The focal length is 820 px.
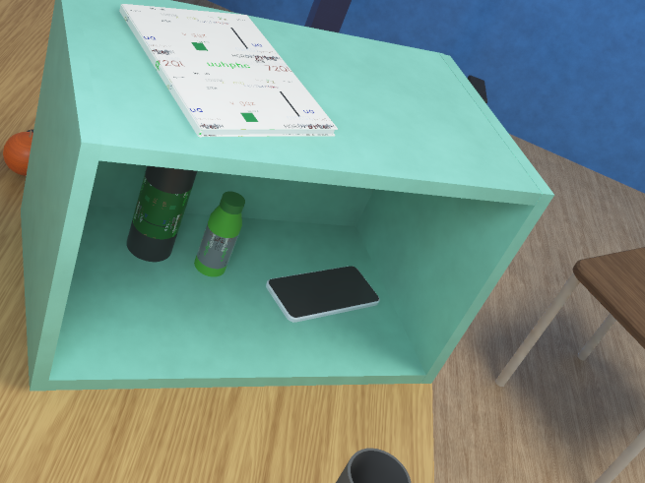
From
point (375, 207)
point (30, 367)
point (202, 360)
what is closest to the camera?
point (30, 367)

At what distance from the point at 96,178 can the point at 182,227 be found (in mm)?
134

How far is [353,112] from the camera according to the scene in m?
0.887

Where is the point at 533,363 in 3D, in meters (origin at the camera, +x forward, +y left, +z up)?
(2.452, -0.630, -0.365)

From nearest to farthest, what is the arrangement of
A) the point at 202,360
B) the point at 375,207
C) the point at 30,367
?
the point at 30,367, the point at 202,360, the point at 375,207

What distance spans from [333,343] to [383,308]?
0.396ft

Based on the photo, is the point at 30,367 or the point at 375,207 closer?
the point at 30,367

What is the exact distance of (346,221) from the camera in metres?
1.268

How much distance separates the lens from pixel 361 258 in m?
1.225

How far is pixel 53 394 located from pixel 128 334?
0.368ft

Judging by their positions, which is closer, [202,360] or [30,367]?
[30,367]

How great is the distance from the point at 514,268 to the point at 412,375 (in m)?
1.822

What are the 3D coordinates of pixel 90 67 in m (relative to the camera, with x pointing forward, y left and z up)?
(0.774, 0.219, 0.164)

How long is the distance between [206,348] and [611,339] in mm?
2028

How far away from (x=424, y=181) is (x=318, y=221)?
1.424 ft

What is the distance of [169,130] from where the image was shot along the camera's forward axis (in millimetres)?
740

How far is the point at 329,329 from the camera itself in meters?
1.083

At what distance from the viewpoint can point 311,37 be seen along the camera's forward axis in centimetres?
99.5

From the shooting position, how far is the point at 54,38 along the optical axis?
88.0 cm

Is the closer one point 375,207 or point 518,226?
point 518,226

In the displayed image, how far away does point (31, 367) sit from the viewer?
87.8 cm

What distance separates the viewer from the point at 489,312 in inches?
101.17

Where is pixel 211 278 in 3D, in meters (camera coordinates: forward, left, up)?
(1.078, 0.146, -0.049)
